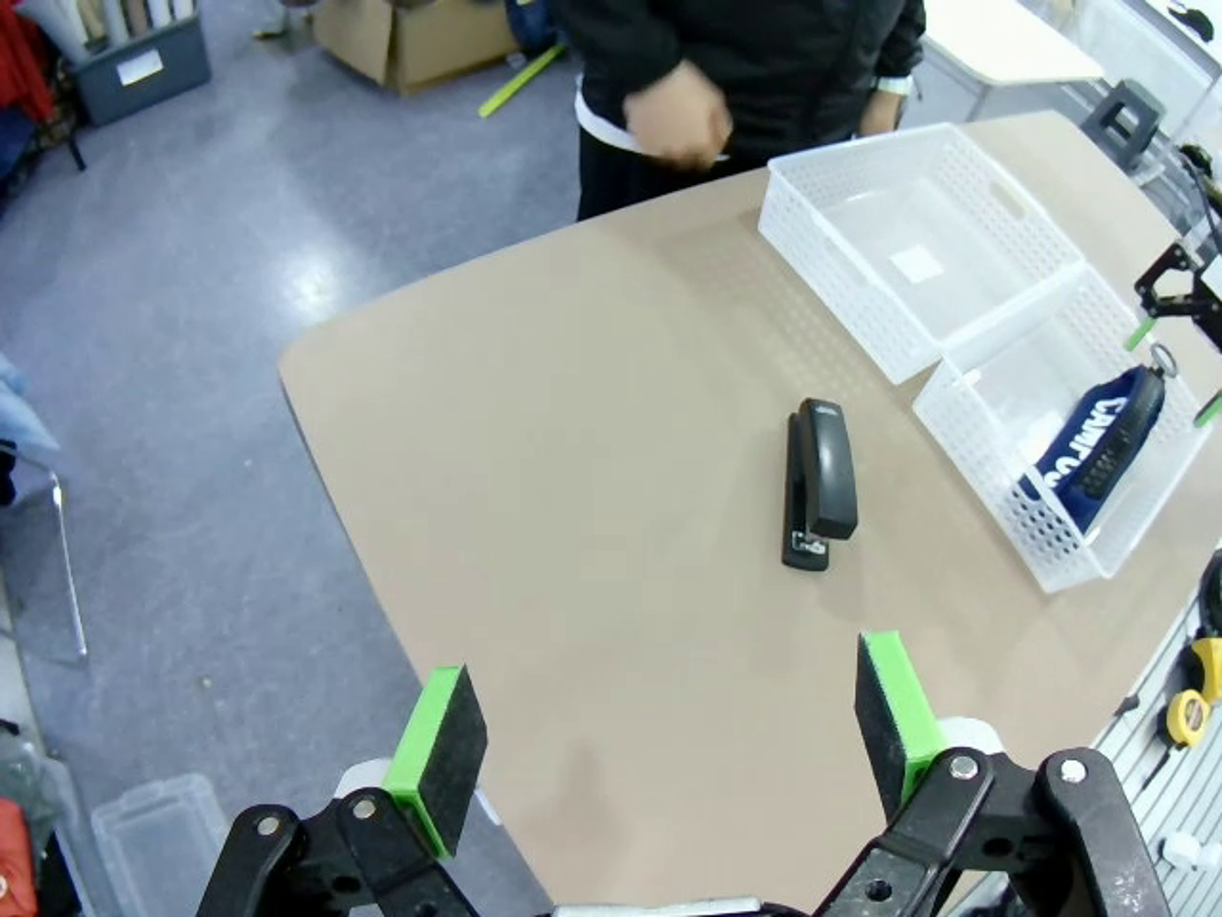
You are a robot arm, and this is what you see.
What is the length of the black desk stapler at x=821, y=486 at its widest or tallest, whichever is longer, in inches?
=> 4.6 inches
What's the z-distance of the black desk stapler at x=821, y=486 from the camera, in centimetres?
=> 42.4 centimetres
